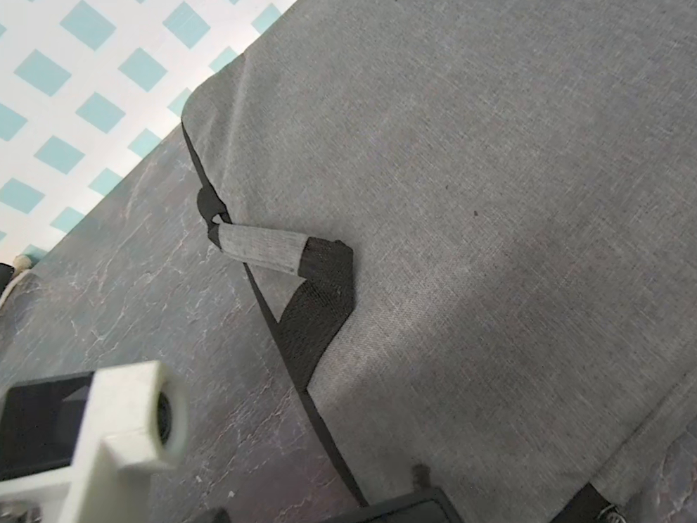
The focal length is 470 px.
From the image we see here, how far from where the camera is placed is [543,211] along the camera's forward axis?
18.1 centimetres

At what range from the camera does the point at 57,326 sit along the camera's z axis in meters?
0.510

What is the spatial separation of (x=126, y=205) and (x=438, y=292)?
42.2 centimetres

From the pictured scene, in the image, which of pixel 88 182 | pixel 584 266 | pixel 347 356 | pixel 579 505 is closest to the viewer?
pixel 579 505

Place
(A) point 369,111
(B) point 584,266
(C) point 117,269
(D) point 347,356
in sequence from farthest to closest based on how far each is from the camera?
(C) point 117,269, (A) point 369,111, (D) point 347,356, (B) point 584,266

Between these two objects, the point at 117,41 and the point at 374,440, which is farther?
the point at 117,41

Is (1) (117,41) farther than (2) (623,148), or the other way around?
(1) (117,41)

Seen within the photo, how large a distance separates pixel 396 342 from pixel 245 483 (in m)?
0.132

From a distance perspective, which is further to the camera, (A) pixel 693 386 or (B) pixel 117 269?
(B) pixel 117 269

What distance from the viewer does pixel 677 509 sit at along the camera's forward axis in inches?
5.49

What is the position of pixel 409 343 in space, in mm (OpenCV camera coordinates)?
(27, 32, 199)

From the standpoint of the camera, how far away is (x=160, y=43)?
538mm

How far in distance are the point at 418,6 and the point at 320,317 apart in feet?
0.651

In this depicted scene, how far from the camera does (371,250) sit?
233mm

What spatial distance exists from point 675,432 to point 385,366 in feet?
0.381

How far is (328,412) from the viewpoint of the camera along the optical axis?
0.708 ft

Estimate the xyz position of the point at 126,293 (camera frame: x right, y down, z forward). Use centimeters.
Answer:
(-17.8, 2.6, 45.8)

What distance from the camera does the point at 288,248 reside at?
0.249 m

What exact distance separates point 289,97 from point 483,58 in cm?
15.4

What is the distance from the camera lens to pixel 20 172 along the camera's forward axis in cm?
58.5

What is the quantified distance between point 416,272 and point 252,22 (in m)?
0.428

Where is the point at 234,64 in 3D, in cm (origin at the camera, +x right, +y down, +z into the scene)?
(-8.6, -15.0, 43.2)

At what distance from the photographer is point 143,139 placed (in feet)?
1.945
